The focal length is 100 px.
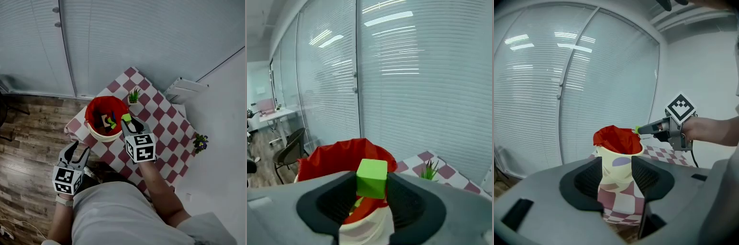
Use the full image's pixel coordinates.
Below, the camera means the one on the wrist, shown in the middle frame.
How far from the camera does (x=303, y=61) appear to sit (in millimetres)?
959

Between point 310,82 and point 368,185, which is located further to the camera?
point 310,82

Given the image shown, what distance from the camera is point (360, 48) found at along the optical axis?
0.577 meters

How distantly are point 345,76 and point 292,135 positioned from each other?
3.617 feet

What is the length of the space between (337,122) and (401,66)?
2.243ft

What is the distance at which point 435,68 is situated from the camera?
0.396 m

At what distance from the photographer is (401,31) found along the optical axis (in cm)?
41.4

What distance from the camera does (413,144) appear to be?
577mm

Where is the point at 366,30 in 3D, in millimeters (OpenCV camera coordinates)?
(-27, -591, 515)

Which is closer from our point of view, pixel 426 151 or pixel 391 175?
pixel 391 175

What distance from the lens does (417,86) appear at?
473 mm

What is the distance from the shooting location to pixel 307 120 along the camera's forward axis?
1248mm

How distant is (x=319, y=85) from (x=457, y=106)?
1088 mm

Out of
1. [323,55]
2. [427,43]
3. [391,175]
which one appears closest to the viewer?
[391,175]

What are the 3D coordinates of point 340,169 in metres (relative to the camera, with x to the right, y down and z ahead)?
(-0.069, 0.113, 0.225)

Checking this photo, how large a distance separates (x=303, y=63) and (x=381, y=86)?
1.060 m

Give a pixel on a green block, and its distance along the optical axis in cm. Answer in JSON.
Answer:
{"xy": [373, 178], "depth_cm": 10.3}

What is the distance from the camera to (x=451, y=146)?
447 millimetres
